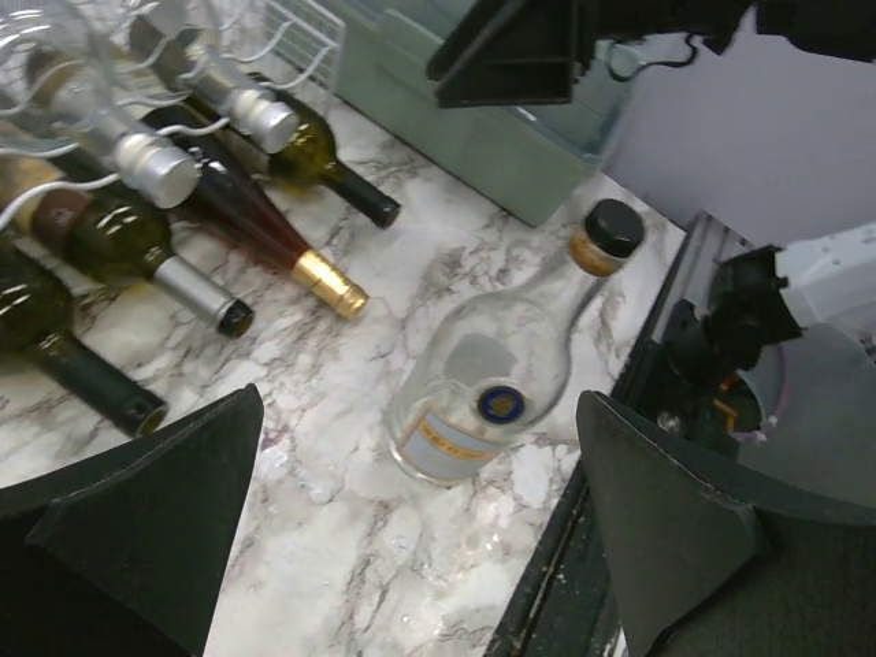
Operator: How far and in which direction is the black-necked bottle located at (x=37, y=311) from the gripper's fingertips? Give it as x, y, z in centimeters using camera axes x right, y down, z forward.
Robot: (-23.4, -3.3, 16.5)
